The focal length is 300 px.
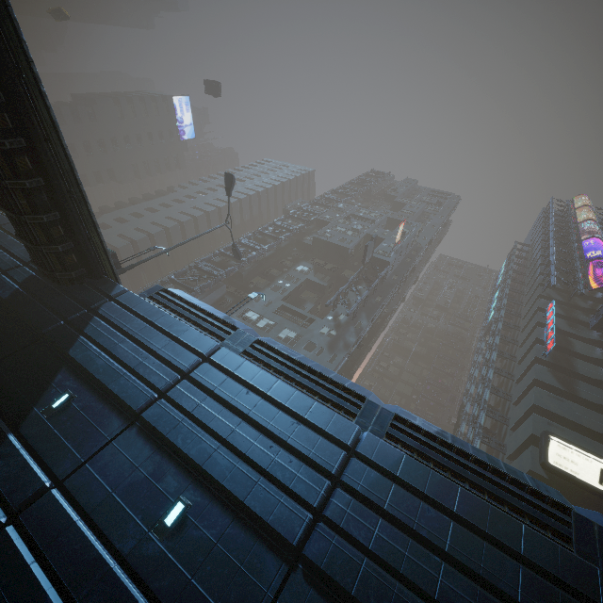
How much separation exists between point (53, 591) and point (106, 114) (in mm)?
81848

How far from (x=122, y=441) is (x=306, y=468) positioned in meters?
5.44

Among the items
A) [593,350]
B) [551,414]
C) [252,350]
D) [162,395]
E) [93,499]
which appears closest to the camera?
[93,499]

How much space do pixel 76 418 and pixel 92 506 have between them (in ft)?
9.45

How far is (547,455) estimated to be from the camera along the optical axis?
66.1 ft

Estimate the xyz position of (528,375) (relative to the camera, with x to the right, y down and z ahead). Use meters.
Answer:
(20.79, 6.78, 27.66)

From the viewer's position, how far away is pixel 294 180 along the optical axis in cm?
7638

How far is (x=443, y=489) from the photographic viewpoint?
801 centimetres

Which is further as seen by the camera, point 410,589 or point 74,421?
point 74,421

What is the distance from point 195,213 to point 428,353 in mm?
55080

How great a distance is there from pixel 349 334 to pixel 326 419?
23.7 metres

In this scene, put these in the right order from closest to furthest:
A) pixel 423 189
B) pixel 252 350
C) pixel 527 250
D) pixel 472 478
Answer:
pixel 472 478
pixel 252 350
pixel 527 250
pixel 423 189

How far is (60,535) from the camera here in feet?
22.6

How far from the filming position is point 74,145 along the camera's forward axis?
61.2m

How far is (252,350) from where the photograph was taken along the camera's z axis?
12086mm

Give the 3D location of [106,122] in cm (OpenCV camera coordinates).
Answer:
(-4154, -3832, 6438)

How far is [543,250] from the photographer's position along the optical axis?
147 ft

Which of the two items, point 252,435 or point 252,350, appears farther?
point 252,350

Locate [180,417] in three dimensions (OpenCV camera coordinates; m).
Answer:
(-3.71, 3.57, 9.25)

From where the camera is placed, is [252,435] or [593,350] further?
[593,350]

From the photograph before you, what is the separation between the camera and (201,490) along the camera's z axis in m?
7.92

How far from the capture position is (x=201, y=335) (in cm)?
1199

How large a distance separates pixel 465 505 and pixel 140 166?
288 ft
